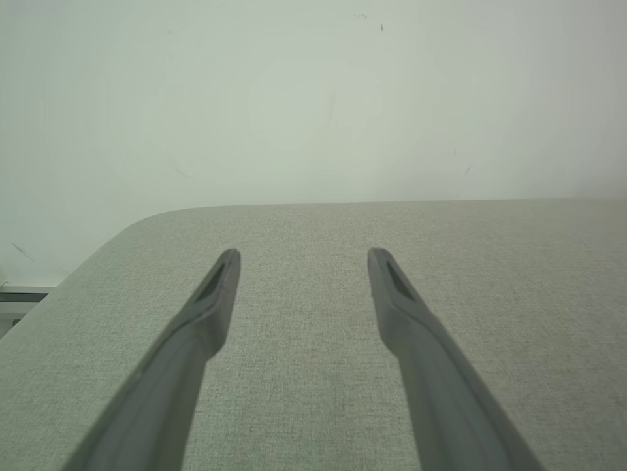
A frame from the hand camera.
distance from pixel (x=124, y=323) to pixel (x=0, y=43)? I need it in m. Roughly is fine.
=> 0.69 m
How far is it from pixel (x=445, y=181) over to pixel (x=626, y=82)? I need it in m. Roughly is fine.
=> 0.35 m
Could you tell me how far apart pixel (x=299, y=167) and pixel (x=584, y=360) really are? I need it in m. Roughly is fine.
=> 0.54 m
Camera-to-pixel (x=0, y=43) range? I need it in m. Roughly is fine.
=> 0.56 m
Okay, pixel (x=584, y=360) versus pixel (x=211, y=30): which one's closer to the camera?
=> pixel (x=584, y=360)
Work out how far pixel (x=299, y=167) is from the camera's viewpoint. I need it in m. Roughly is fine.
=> 0.66 m
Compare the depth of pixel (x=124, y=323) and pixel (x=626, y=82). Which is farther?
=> pixel (x=626, y=82)
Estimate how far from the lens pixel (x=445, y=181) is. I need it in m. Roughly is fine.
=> 0.66 m
